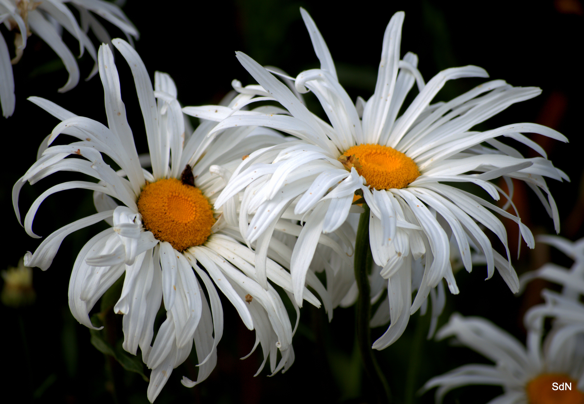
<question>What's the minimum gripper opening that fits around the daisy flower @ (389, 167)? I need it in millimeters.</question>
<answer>It measures about 100 mm.</answer>
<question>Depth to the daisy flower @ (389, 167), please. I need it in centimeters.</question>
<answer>The depth is 18.3 cm.</answer>
